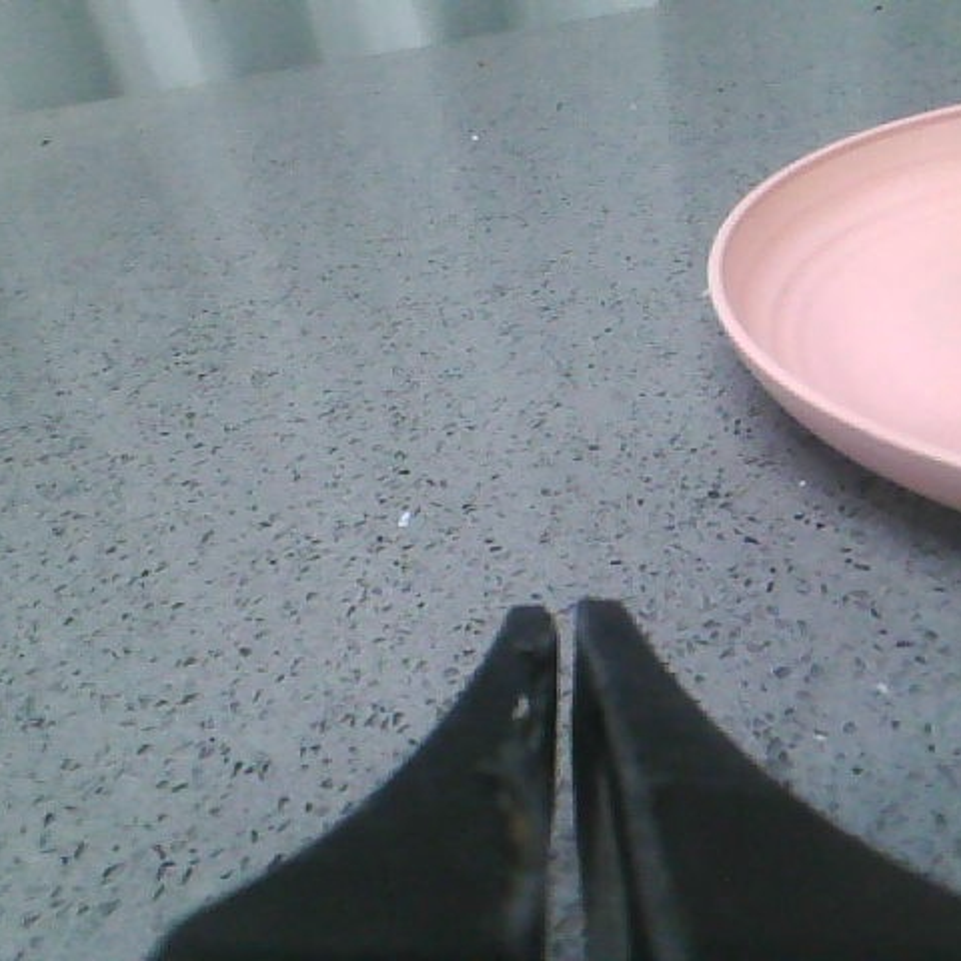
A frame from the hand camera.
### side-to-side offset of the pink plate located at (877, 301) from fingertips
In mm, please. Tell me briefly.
89 millimetres to the right or so.

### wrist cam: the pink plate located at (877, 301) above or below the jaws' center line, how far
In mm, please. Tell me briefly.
13 millimetres up in the wrist view.

